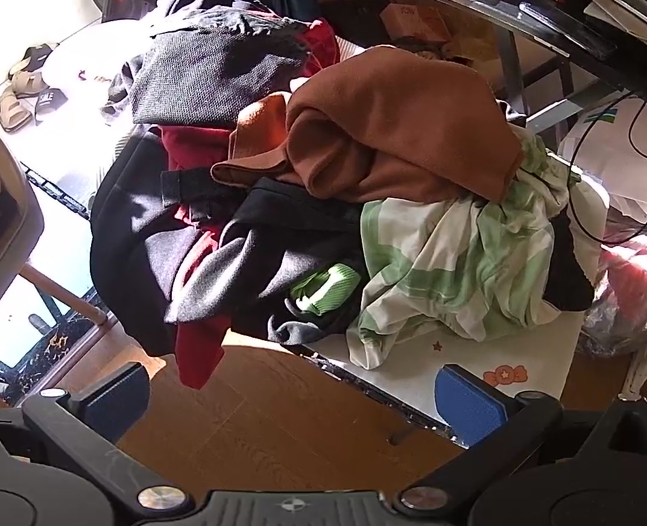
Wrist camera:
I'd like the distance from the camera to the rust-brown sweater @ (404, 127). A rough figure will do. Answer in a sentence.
The distance between the lens and the rust-brown sweater @ (404, 127) is 470 mm.
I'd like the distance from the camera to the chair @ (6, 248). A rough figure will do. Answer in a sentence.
The distance between the lens and the chair @ (6, 248) is 640 mm.
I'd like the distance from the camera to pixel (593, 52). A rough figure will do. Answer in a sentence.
The distance between the lens and pixel (593, 52) is 518 mm.
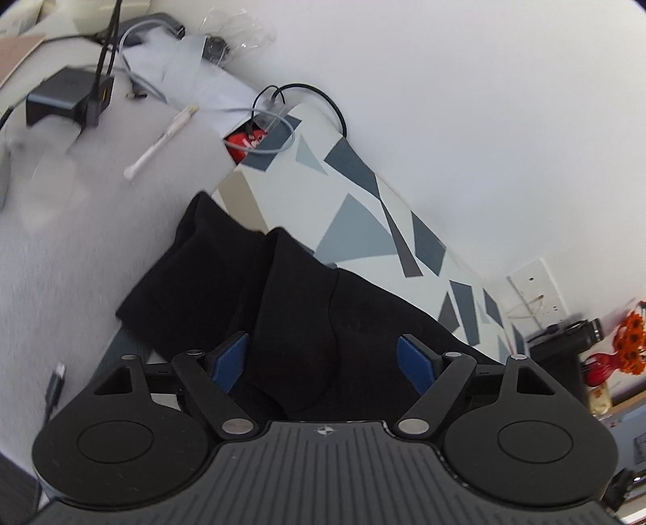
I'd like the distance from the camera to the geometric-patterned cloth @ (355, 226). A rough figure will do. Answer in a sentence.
The distance between the lens and the geometric-patterned cloth @ (355, 226) is 374 mm.
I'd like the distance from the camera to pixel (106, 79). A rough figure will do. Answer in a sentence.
The distance between the lens and pixel (106, 79) is 144 mm.
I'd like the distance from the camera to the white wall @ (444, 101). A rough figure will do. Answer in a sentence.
The distance between the lens and the white wall @ (444, 101) is 377 mm.
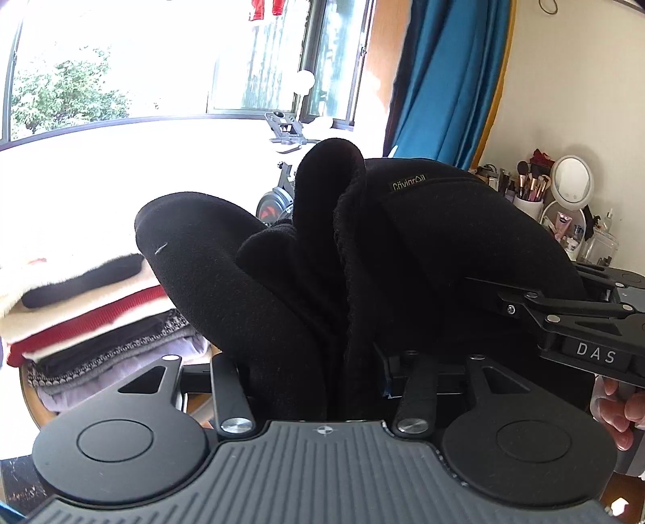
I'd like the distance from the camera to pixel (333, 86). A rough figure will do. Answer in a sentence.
The distance between the lens and pixel (333, 86) is 2146 mm.
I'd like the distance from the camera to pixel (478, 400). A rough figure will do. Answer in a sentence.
The distance between the lens and pixel (478, 400) is 66 mm.
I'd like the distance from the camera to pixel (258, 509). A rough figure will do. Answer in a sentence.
The distance between the lens and pixel (258, 509) is 37 mm.
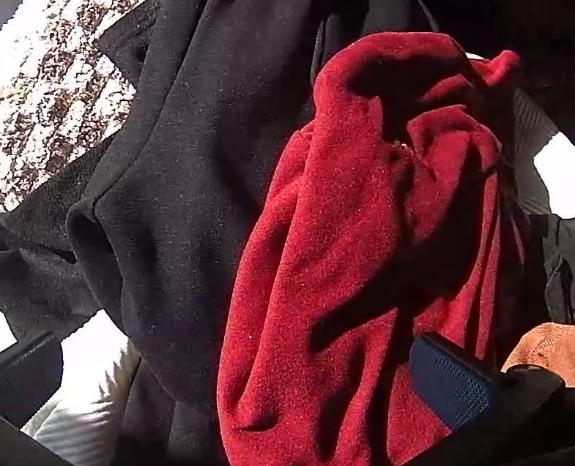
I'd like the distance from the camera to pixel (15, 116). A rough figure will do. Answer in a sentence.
The distance between the lens and pixel (15, 116) is 273 mm.
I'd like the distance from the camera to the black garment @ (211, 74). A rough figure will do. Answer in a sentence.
The distance between the lens and the black garment @ (211, 74) is 272 mm.
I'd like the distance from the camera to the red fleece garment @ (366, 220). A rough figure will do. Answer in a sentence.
The distance between the lens and the red fleece garment @ (366, 220) is 266 mm.
